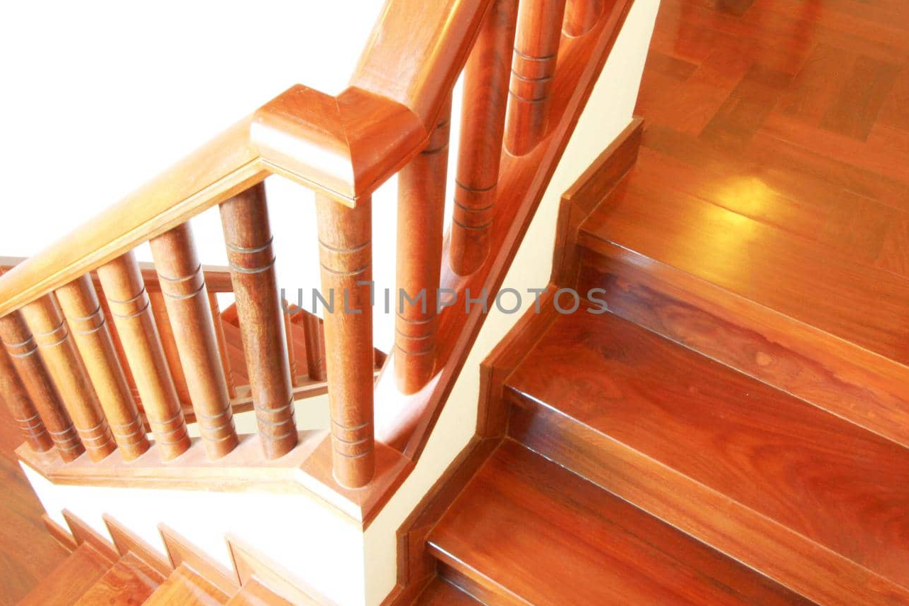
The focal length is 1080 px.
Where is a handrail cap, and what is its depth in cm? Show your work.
Location: (337, 140)
Edge pixels: (248, 133), (423, 146)
Apparent size = sqrt((423 - 248)^2 + (146 - 133)^2) = 175 px
Actual size: about 20.9 cm
Distance = focal length * actual size / apparent size = 1080 * 20.9 / 175 = 129.0 cm
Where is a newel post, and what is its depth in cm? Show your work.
Location: (348, 336)
Edge pixels: (343, 204), (354, 486)
Apparent size = sqrt((354 - 343)^2 + (486 - 204)^2) = 282 px
Actual size: about 40.0 cm
Distance = focal length * actual size / apparent size = 1080 * 40.0 / 282 = 153.2 cm
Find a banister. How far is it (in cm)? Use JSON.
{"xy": [126, 223], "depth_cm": 159.5}
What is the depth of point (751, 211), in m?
2.352
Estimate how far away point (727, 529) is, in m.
2.015
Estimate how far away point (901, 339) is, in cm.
205.6
